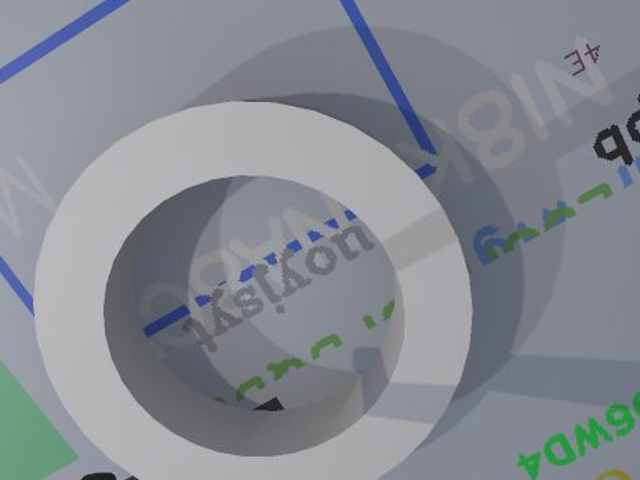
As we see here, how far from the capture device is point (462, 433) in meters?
0.19

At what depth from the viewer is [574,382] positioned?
0.604 ft

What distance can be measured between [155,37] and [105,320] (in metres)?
0.07

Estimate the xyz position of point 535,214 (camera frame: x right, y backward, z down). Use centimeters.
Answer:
(6.2, -17.2, -0.7)

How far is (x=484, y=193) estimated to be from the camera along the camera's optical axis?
170 mm

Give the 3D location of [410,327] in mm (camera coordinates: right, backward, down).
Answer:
(23, -155, 22)

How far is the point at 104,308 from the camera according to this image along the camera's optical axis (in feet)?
0.51

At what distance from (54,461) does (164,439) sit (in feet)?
0.17

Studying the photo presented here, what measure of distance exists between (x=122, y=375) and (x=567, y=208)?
0.13m

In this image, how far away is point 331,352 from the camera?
0.18 metres

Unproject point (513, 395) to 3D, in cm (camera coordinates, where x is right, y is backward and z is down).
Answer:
(6.0, -18.5, 4.8)

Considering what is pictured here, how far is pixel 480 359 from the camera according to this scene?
0.18 meters

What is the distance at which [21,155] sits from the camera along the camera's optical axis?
0.17 m

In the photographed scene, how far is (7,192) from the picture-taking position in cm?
17.3

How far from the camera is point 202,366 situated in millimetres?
185
